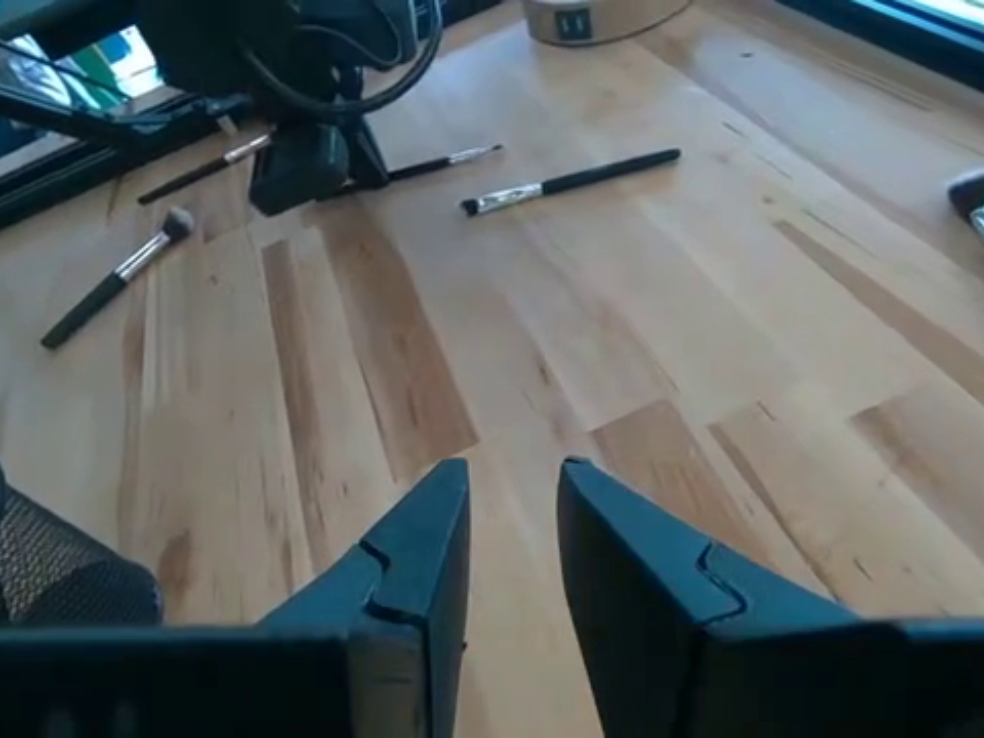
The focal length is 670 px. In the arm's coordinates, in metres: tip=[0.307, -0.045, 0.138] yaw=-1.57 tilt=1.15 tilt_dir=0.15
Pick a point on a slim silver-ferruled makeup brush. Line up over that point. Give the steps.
Slim silver-ferruled makeup brush: pixel (976, 193)
Going straight down, the gripper lands at: (642, 733)
Gap right in the image ≈ 0.186 m
Gap up in the image ≈ 0.198 m
Image right, in the arm's axes = (cos(yaw), sin(yaw)) = (cos(-1.57), sin(-1.57)) = (0.001, -1.000)
Image up, in the arm's axes = (-sin(yaw), cos(yaw)) = (1.000, 0.001)
Move = gap right · image right + gap up · image up = 0.186 · (0.001, -1.000) + 0.198 · (1.000, 0.001) = (0.198, -0.186) m
New position = tip + move = (0.307, -0.045) + (0.198, -0.186) = (0.505, -0.231) m
Length of the move = √(0.198² + (-0.186)²) = 0.272 m
Lined up before moving (within 0.02 m)? 0.272 ≥ 0.02, so no
